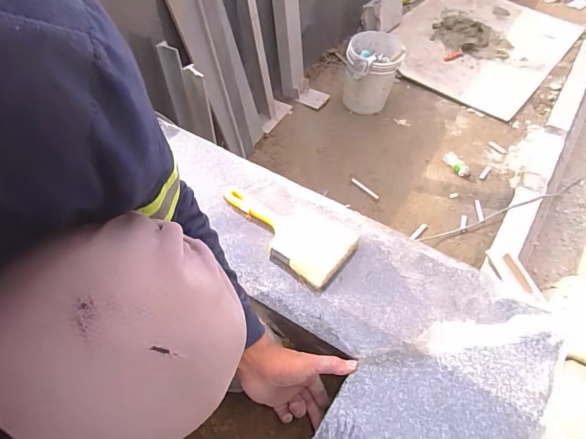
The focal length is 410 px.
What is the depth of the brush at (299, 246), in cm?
62.6
